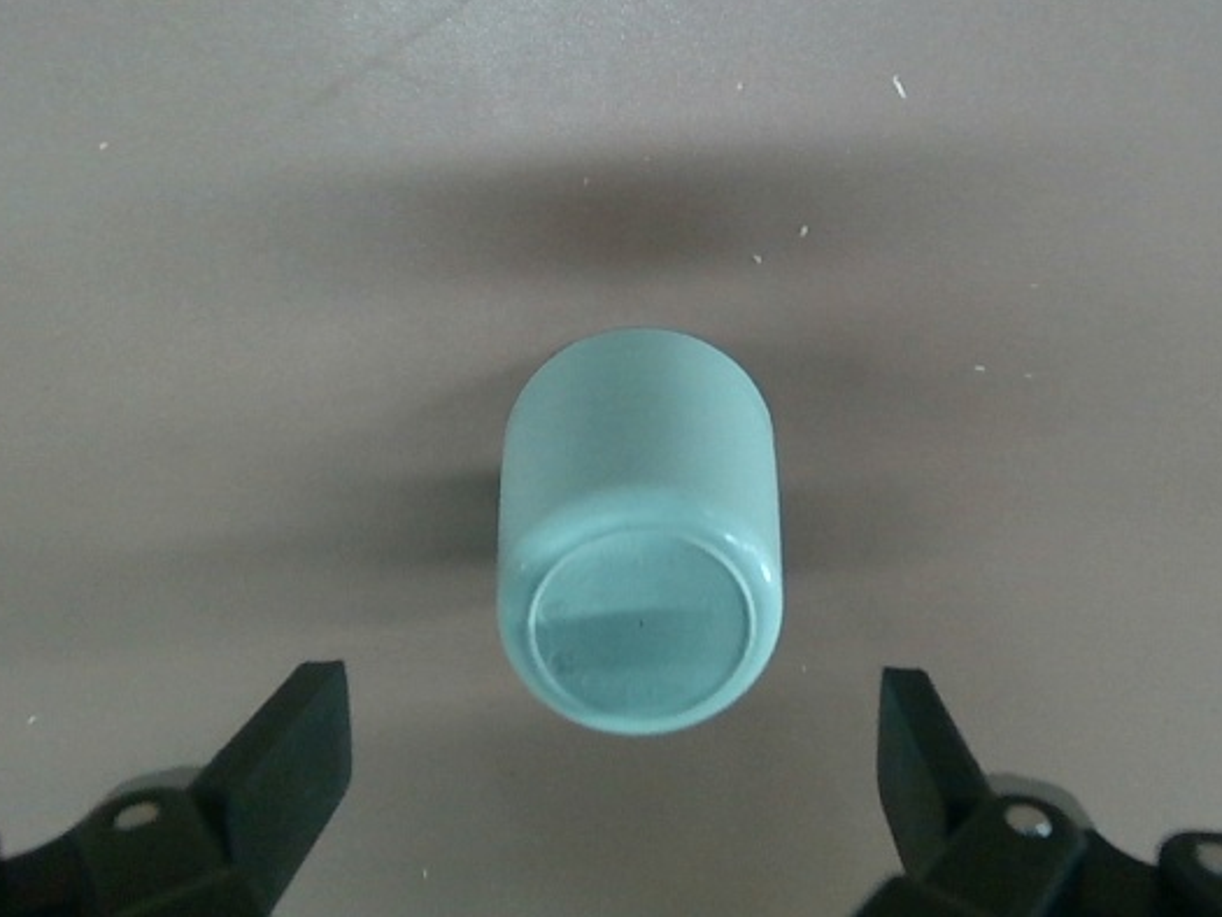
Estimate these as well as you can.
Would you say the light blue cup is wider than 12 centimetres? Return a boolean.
False

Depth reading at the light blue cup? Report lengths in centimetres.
16.8

